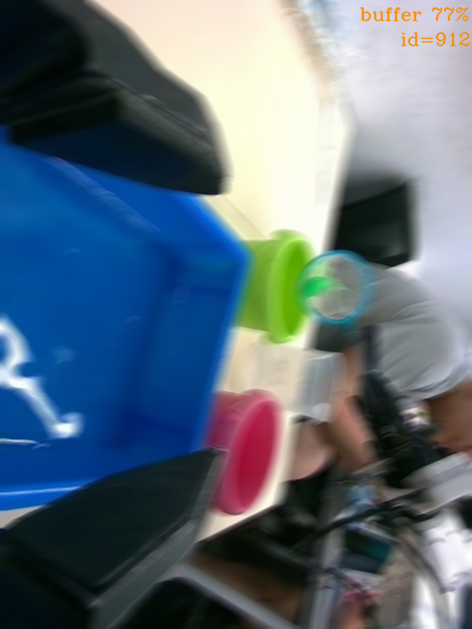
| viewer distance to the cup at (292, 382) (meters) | 0.50 |
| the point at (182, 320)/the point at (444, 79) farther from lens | point at (444, 79) |
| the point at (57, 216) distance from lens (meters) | 0.25 |
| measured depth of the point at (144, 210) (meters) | 0.28 |
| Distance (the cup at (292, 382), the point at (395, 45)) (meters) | 0.62 |
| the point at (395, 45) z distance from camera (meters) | 0.68 |
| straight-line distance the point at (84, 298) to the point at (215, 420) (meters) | 0.16 |
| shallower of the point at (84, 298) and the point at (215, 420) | point at (84, 298) |
